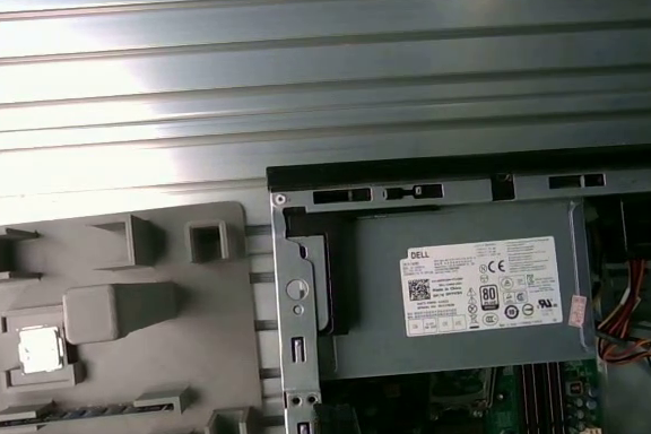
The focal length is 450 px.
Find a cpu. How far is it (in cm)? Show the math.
Location: (37, 347)
Opposite edges: (39, 327), (42, 372)
Apparent size = sqrt((42 - 39)^2 + (372 - 327)^2) = 45 px
Physical size ≈ 3.6 cm
Depth = focal length * physical size / apparent size = 450 * 3.6 / 45 = 36.0 cm
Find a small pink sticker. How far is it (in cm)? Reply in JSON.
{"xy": [576, 306], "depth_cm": 21.7}
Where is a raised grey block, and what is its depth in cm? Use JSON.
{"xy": [118, 309], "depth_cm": 23.1}
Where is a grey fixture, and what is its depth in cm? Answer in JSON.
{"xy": [226, 317], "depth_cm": 36.7}
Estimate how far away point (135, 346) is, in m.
0.364
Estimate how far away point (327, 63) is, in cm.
38.3
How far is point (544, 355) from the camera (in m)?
0.216
